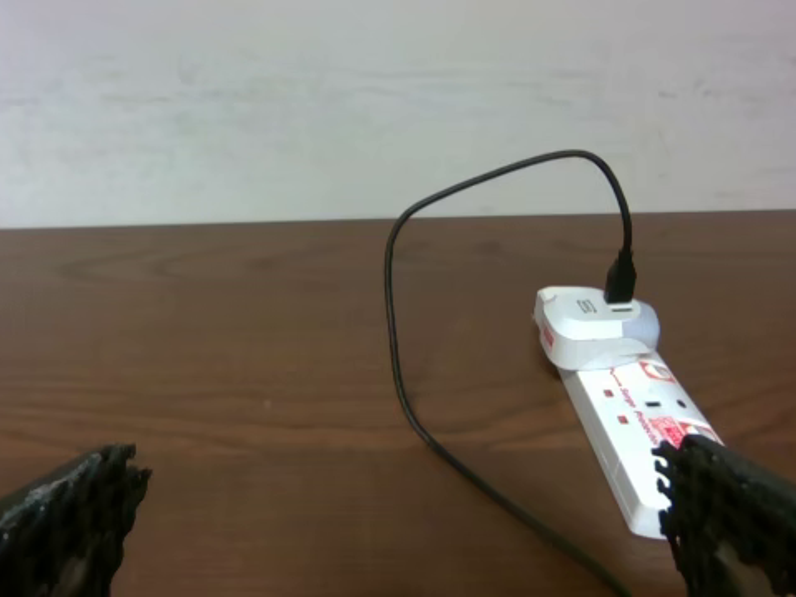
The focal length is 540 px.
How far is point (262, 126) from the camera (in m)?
0.568
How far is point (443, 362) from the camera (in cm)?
38.6
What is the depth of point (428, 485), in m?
0.294
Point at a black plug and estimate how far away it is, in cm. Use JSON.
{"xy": [619, 289], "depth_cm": 34.0}
